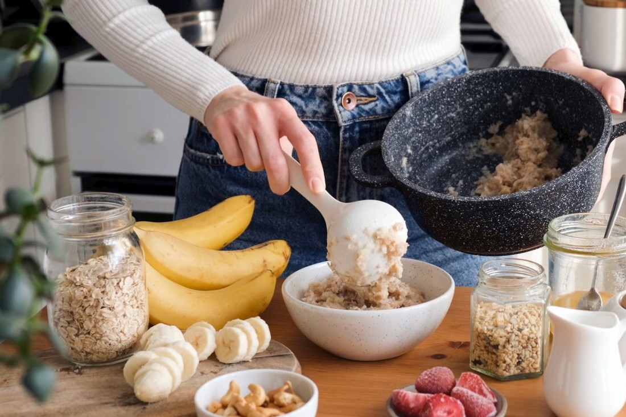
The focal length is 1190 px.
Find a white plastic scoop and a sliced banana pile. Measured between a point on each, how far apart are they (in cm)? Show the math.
White plastic scoop: at (357, 232), depth ≈ 107.4 cm
Sliced banana pile: at (187, 353), depth ≈ 104.1 cm
Difference across the image ≈ 18.3 cm
Depth difference = 107.4 - 104.1 = 3.3 cm
Total distance = sqrt(difference across the image^2 + depth difference^2) = sqrt(18.3^2 + 3.3^2) = 18.6 cm
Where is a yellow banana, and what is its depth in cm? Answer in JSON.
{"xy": [210, 260], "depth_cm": 120.1}
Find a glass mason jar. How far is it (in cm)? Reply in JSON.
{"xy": [96, 278], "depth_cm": 106.4}
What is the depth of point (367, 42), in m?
1.329
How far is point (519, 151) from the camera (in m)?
1.303
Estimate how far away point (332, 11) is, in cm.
131.1
